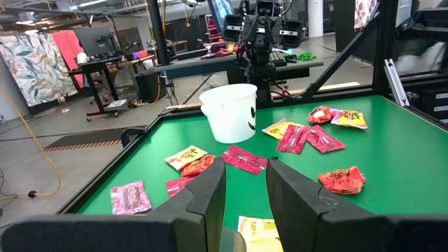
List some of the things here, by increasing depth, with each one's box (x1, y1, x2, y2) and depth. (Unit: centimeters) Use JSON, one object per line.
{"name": "red snack packet", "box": [318, 166, 366, 195], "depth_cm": 34.3}
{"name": "green cloth", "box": [79, 96, 448, 228], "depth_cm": 39.9}
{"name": "pink snack packet", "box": [111, 181, 151, 215], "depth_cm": 41.6}
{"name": "red snack packet", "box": [182, 155, 215, 176], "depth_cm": 45.9}
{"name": "red snack packet", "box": [220, 146, 267, 175], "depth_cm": 49.7}
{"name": "red snack packet", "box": [307, 125, 346, 153], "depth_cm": 50.5}
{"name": "white plastic bucket", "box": [200, 84, 257, 144], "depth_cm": 51.1}
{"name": "yellow snack packet", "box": [164, 145, 207, 171], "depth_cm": 51.3}
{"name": "red snack packet", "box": [276, 125, 310, 153], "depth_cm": 52.2}
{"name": "yellow snack packet", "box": [331, 110, 368, 129], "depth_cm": 53.4}
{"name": "yellow snack packet", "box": [262, 118, 302, 140], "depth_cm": 57.2}
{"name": "red snack packet", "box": [307, 106, 335, 125], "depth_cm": 57.4}
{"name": "black desk", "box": [134, 55, 323, 104], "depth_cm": 107.5}
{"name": "computer monitor", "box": [74, 27, 115, 56], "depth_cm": 355.8}
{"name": "red cloth", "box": [52, 31, 84, 88], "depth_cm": 521.9}

